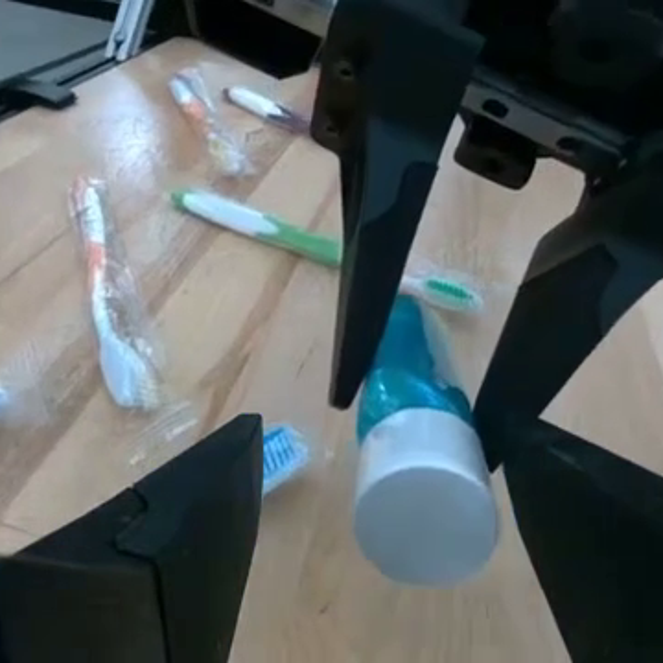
[INFO] offset from gripper axis to the white cap: right: 0.2 inches, down: 0.1 inches
